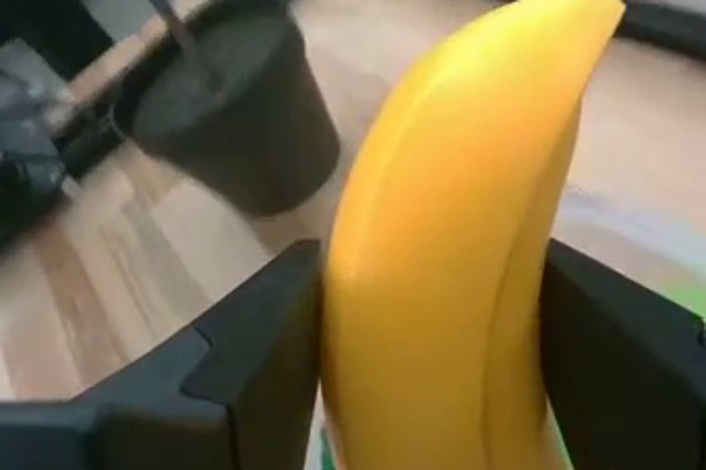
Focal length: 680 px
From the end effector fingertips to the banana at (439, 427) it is 28mm.
